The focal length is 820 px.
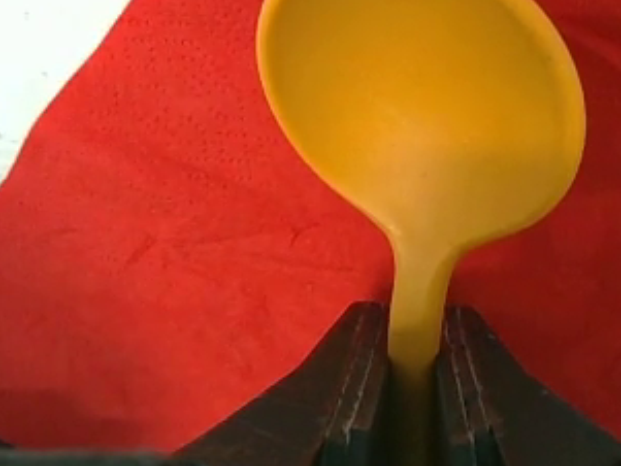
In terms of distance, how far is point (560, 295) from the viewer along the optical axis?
0.136 m

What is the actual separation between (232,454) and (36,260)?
0.119 m

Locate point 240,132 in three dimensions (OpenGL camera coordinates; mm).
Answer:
(-13, 19, -153)

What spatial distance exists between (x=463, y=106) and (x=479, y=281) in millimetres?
44

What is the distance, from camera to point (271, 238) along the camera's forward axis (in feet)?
0.518

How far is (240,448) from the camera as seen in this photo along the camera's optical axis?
82mm

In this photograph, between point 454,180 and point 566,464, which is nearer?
point 566,464

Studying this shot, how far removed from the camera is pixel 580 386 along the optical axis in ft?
0.458

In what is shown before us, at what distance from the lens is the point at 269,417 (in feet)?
0.299

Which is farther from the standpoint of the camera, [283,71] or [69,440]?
[69,440]

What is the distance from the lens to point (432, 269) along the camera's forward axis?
0.369 feet

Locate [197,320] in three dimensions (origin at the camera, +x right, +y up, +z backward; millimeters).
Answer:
(-23, -18, -172)

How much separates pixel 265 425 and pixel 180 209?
8.3 cm

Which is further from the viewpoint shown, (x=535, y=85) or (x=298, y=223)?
(x=298, y=223)

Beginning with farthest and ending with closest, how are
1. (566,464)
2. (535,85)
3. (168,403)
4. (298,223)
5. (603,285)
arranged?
(168,403), (298,223), (603,285), (535,85), (566,464)

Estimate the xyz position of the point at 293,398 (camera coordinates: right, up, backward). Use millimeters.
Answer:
(-2, -19, -97)

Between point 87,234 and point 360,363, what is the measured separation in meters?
0.088

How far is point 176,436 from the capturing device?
7.31 inches

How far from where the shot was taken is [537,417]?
8.8 centimetres

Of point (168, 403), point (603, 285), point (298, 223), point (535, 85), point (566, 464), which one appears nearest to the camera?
point (566, 464)

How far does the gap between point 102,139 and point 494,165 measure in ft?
0.291

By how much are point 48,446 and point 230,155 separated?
94 millimetres

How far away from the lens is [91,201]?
17.3cm
